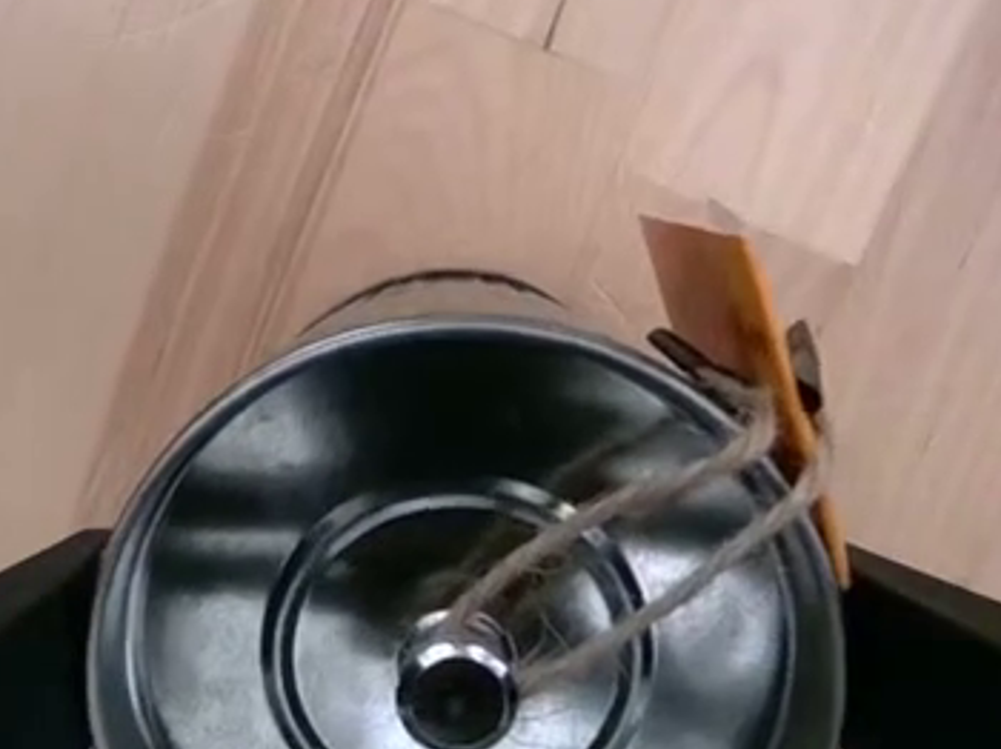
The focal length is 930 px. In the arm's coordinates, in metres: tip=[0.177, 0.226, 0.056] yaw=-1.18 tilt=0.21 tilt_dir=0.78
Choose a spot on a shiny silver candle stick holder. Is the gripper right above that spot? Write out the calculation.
Shiny silver candle stick holder: pixel (467, 664)
Where the gripper would land: (470, 580)
Error right in the image ≈ -0.001 m
Error up in the image ≈ 0.000 m
Image right, in the arm's axes = (cos(yaw), sin(yaw)) = (cos(-1.18), sin(-1.18)) = (0.381, -0.925)
Image up, in the arm's axes = (-sin(yaw), cos(yaw)) = (0.925, 0.381)
Move = error right × image right + error up × image up = -0.001 × (0.381, -0.925) + 0.000 × (0.925, 0.381) = (0.000, 0.001) m
Target = tip + move = (0.177, 0.226) + (0.000, 0.001) = (0.177, 0.227) m
Length of the move = √(0.000² + 0.001²) = 0.001 m
Lined up (within 0.02 m)? 0.001 < 0.02, so yes
